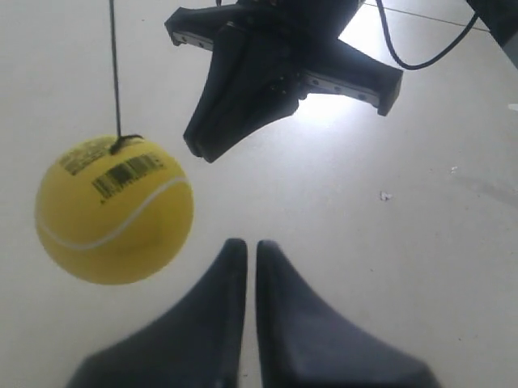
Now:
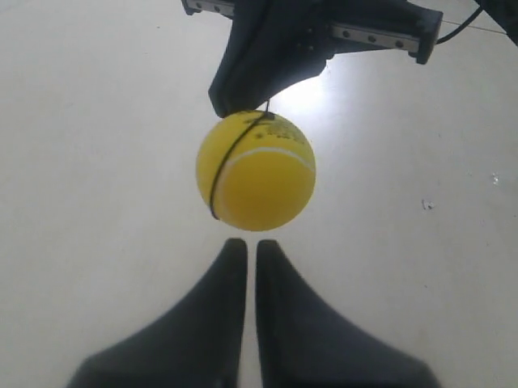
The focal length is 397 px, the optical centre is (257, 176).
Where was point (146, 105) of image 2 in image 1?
[124, 98]
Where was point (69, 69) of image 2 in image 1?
[50, 62]
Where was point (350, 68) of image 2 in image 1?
hidden
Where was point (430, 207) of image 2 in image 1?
[387, 198]
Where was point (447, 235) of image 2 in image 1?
[400, 225]
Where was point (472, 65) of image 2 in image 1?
[447, 62]
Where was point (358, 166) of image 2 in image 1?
[324, 160]
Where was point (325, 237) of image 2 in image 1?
[284, 225]
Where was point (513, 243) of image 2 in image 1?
[462, 233]
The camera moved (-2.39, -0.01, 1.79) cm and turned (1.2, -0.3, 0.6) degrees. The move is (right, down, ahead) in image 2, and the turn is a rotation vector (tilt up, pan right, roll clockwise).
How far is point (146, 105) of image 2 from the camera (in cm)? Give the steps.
In image 1: (124, 98)
Lens distortion: small
Without the rotation = (124, 98) rotated by (-1.2, 0.3, -0.6) degrees = (126, 108)
Disparity in x = 126 - 146 = -20 px
Pixels from centre = 126 - 257 = -131 px
Depth = (focal length * move right - pixels from centre * move ahead) / disparity = (397 * (-2.39) - (-131) * 1.79) / (-20) = (-948.83 - (-234.49)) / (-20) = -714.34 / (-20) = 35.7 cm
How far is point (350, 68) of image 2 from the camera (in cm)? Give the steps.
In image 1: hidden, so can't triangulate
Depth ≈ 48.2 cm
